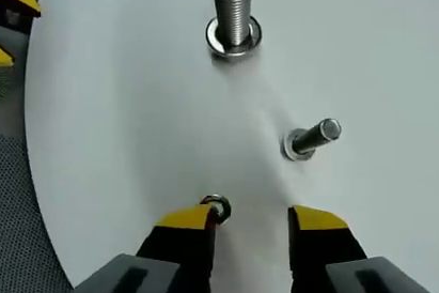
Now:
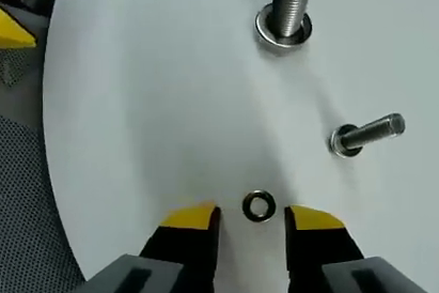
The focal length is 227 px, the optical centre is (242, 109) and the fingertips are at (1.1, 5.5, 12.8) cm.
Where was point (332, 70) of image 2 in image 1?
[285, 74]
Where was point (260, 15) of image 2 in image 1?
[210, 27]
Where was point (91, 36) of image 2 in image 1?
[66, 52]
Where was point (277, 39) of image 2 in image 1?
[227, 48]
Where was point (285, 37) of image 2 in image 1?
[236, 46]
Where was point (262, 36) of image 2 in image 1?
[212, 47]
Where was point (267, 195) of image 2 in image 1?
[223, 199]
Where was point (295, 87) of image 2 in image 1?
[247, 93]
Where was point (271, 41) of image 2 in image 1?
[221, 50]
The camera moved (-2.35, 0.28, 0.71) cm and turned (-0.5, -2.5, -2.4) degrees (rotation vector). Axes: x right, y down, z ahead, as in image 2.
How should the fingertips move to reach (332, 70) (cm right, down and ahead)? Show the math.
Match in image 1: (285, 74)
Lens distortion: too large to triangulate
Depth: about 14.5 cm
Right of the camera: about 6.2 cm
Down from the camera: about -2.7 cm
Offset = (right, down, depth) - fingertips = (6.2, -2.7, 14.5) - (1.1, 5.5, 12.8) = (5.1, -8.2, 1.7) cm
Between the fingers? no
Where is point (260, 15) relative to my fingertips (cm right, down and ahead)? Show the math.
Match in image 1: (210, 27)
Lens distortion: small
Without the rotation = (210, 27) rotated by (0.5, 2.5, 2.4) degrees = (223, 24)
Parallax in x = 223 - 260 = -37 px
Pixels from centre = 223 - 242 = -19 px
Depth = (focal length * move right - pixels from centre * move ahead) / parallax = (227 * (-2.35) - (-19) * 0.71) / (-37) = (-533.45 - (-13.49)) / (-37) = -519.96 / (-37) = 14.1 cm
Right of the camera: about 1.2 cm
Down from the camera: about -6.3 cm
Offset = (right, down, depth) - fingertips = (1.2, -6.3, 14.1) - (1.1, 5.5, 12.8) = (0.1, -11.8, 1.3) cm
Between the fingers? no
